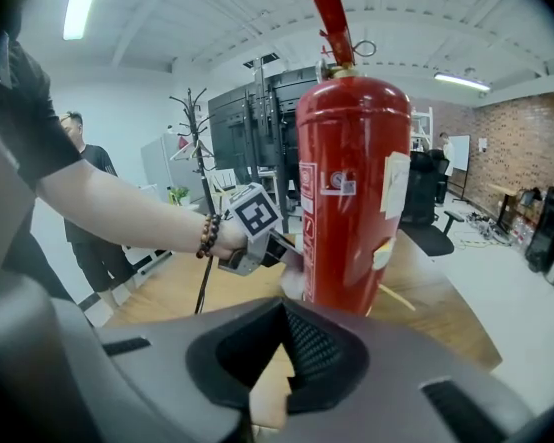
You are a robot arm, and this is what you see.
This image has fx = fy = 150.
(1) From the camera's point of view, is the spot at (287, 300) or the spot at (210, 315) farther away? Reply in plain English.
Solution: The spot at (287, 300) is the more distant one.
(2) I need to know if the spot at (272, 151) is closer than 60 cm to the camera. (Y/N)
Solution: N
(3) I want to know how far the spot at (249, 334) is from the camera. In cm, please. Reply in plain English.
Solution: Roughly 6.9 cm from the viewpoint.
(4) quick check: the spot at (228, 157) or the spot at (284, 307) closer to cam? Reply in plain English.
Solution: The spot at (284, 307) is the nearer one.
(5) At what distance from the camera does the spot at (228, 97) appear (cm)? Reply in plain English.
Solution: About 103.9 cm.
